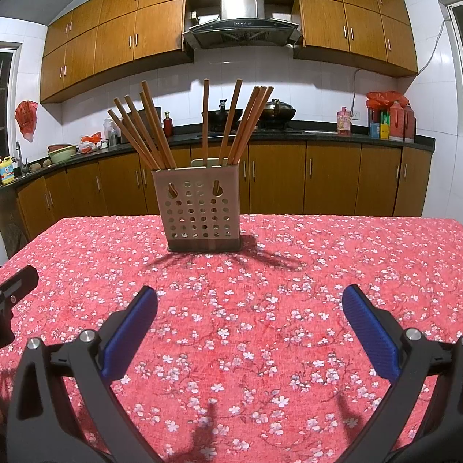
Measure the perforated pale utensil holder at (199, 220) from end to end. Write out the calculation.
Physical span ≈ 15.4 cm
Opposite edges: (195, 160), (197, 252)
Apparent span = √((197 − 195)² + (252 − 160)²) = 92 px
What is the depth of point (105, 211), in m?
1.525
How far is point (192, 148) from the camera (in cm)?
136.8
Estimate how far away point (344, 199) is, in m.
1.541
